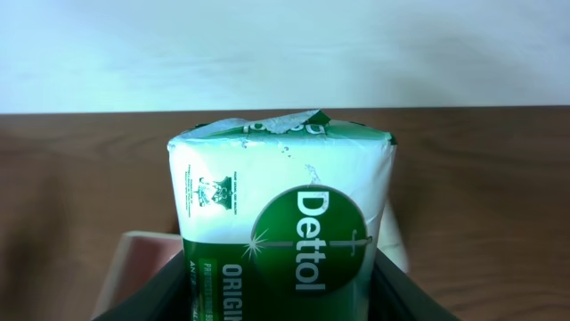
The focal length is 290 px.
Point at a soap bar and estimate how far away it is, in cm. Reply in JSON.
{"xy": [281, 177], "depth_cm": 6.6}
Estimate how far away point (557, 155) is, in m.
0.438
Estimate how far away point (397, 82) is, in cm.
47.9
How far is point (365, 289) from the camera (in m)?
0.072
